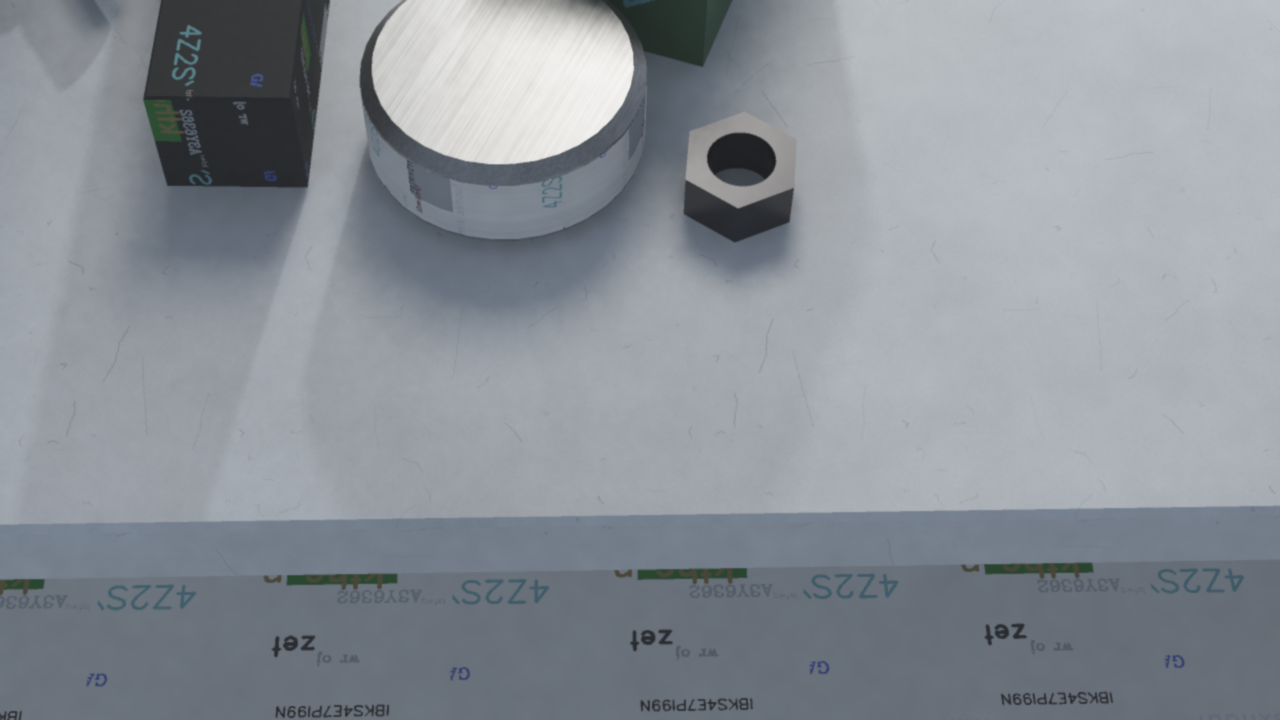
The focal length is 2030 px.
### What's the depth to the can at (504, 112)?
The camera is separated from the can at (504, 112) by 58.7 centimetres.

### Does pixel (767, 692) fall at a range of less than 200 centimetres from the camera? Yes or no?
Yes

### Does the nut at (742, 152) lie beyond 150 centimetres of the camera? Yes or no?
No

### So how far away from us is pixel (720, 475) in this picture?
Pixel (720, 475) is at a depth of 56.2 centimetres.

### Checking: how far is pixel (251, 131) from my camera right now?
Seen from the camera, pixel (251, 131) lies at a depth of 59.2 centimetres.

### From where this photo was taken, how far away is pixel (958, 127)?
The distance from the camera to pixel (958, 127) is 63.3 centimetres.

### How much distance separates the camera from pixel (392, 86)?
From the viewpoint of this photo, pixel (392, 86) is 59.2 centimetres away.

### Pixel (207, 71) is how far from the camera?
The depth at pixel (207, 71) is 58.6 centimetres.

